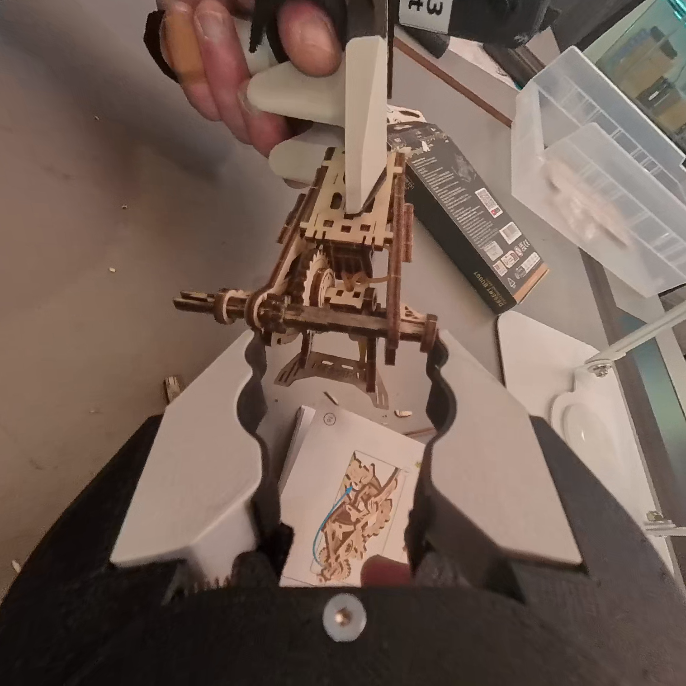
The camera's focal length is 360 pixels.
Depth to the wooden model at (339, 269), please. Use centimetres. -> 15.5 centimetres
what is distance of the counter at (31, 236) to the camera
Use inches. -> 7.2 inches
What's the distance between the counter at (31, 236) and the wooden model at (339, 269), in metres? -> 0.152 metres
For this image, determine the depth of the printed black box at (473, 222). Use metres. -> 0.331 metres
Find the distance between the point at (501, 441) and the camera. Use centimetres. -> 8.1 centimetres
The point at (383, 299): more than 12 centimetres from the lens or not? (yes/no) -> yes
